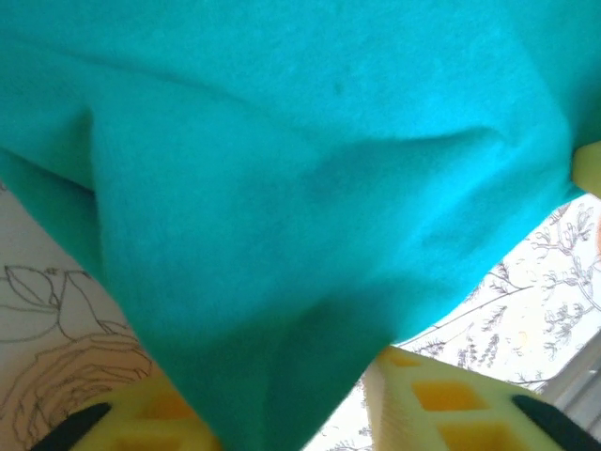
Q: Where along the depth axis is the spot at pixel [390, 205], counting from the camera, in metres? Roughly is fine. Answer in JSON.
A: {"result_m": 0.10}
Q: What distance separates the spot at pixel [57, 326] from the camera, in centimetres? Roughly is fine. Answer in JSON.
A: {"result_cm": 8}
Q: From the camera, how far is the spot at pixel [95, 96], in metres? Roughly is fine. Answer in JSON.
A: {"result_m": 0.07}
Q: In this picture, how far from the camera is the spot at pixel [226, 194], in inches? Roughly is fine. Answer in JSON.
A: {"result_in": 3}
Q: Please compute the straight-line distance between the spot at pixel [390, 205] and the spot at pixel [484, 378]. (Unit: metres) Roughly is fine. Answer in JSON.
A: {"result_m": 0.05}
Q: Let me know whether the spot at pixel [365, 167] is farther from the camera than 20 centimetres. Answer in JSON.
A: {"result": false}
